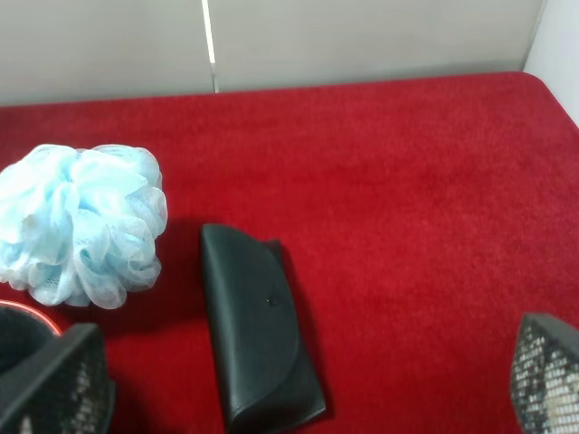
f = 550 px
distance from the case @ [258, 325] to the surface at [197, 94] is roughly 349 millimetres
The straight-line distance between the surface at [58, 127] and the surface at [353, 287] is 373 millimetres.
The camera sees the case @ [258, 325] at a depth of 395 millimetres.
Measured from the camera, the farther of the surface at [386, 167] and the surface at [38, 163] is the surface at [386, 167].
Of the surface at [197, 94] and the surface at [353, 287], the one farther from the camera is the surface at [197, 94].
